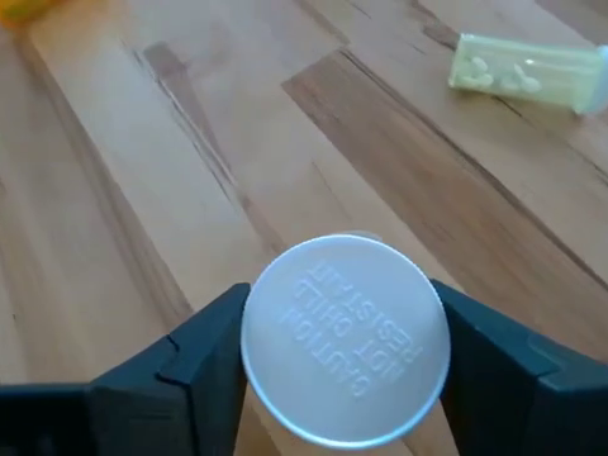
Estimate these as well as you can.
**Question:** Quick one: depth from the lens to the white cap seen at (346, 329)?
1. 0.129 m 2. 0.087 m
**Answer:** 2.

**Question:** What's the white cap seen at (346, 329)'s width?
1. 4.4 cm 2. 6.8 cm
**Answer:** 1.

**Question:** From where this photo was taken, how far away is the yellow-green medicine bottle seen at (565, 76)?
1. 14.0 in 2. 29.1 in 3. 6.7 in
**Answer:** 3.

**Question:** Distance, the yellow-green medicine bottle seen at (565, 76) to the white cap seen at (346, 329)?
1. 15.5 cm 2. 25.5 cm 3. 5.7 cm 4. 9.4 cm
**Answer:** 1.

